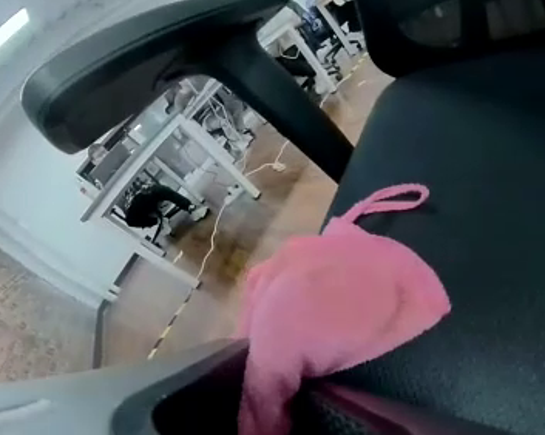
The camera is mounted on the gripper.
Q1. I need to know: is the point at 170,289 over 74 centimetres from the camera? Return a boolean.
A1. True

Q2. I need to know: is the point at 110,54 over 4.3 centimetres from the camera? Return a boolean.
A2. True

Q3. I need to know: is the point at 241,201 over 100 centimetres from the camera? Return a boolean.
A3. True

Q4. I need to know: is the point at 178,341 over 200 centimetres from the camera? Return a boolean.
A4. False

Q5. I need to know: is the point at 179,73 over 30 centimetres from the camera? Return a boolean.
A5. False

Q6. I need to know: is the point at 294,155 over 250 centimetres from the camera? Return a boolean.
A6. False

